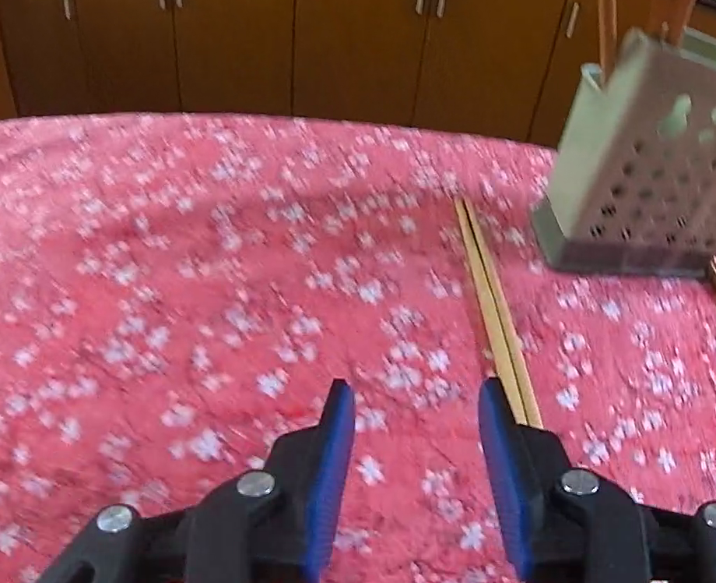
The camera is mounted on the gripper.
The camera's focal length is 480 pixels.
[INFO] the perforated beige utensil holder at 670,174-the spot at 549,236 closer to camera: the perforated beige utensil holder at 670,174
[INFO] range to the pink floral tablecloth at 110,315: 8.4 inches
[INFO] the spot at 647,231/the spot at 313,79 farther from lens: the spot at 313,79
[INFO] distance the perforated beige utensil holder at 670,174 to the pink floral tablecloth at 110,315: 11.4 inches
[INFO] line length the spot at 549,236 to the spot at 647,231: 2.3 inches
